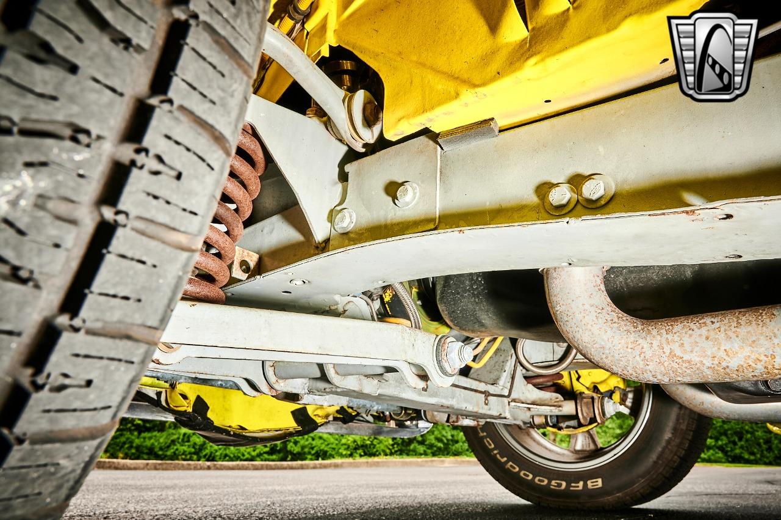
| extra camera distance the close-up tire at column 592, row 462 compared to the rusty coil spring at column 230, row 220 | 63.0 cm |
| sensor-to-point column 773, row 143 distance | 63.6 cm |
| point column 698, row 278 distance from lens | 96.0 cm |
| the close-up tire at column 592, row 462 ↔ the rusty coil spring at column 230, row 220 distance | 113.2 cm |
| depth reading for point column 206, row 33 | 56.1 cm |
